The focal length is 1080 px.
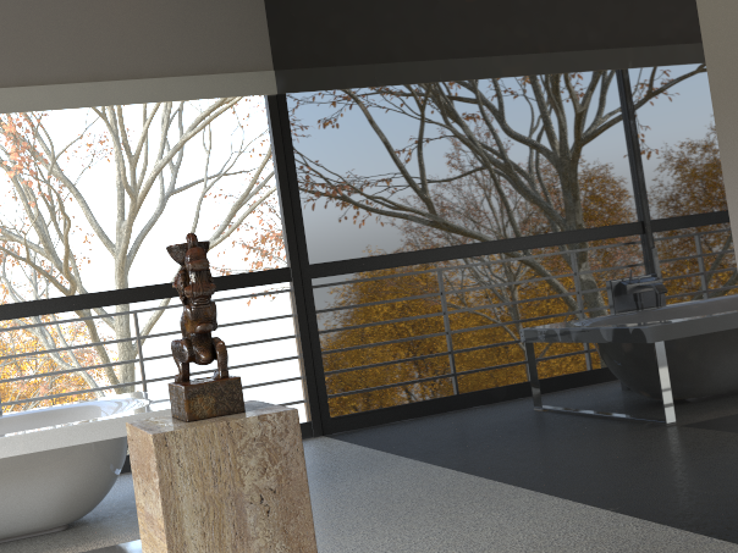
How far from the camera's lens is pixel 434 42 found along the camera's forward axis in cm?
469

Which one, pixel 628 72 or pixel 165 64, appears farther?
pixel 165 64

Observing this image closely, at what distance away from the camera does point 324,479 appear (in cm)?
530

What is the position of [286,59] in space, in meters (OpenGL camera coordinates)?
(-0.50, 1.33, -6.57)

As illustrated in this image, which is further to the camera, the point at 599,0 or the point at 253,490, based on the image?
the point at 599,0

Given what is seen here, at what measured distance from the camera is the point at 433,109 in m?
4.79

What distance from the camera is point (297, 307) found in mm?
6814

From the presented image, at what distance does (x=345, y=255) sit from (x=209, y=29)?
1783mm

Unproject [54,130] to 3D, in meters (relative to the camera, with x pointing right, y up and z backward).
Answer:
(-2.44, 1.14, -8.31)

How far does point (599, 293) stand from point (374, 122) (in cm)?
200

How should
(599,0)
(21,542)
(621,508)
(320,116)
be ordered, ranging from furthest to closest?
(320,116), (21,542), (621,508), (599,0)

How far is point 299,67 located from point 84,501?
2.84m

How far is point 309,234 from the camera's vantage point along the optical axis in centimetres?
658

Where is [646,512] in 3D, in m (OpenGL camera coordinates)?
(0.93, -0.79, -3.69)

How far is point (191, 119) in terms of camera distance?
28.6 feet

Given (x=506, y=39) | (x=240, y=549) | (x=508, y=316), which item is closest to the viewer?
(x=240, y=549)

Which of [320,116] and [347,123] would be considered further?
[320,116]

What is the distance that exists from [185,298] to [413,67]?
2.94 metres

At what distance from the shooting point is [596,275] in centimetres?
377

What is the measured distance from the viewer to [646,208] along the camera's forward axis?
346cm

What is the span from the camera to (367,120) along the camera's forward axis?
551 cm

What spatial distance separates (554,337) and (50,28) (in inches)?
151

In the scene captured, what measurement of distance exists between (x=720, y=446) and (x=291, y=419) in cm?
169
